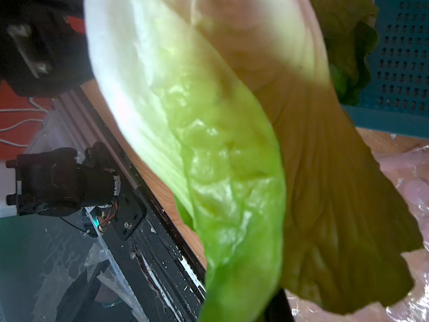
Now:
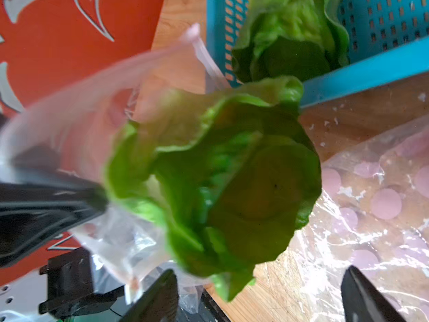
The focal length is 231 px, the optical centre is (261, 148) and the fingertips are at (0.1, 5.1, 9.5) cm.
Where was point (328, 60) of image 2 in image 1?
[348, 86]
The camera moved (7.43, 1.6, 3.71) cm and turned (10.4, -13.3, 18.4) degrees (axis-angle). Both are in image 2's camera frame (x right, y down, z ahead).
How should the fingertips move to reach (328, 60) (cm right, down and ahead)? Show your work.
Match in image 1: (348, 86)
Lens distortion: small
With the camera's turn undone = (348, 86) rotated by (-10.4, 13.3, -18.4) degrees = (389, 90)
Disparity in x = 389 - 328 = 61 px
Pixels from centre = 389 - 261 = 128 px
Depth = (focal length * move right - pixels from centre * move ahead) / disparity = (231 * 7.43 - 128 * 3.71) / 61 = (1716.33 - 474.88) / 61 = 1241.45 / 61 = 20.4 cm
Right of the camera ~ 5.9 cm
Down from the camera ~ -7.3 cm
From the fingertips = (right, down, depth) - fingertips = (5.9, -7.3, 20.4) - (0.1, 5.1, 9.5) = (5.8, -12.4, 10.9) cm
Between the fingers? no
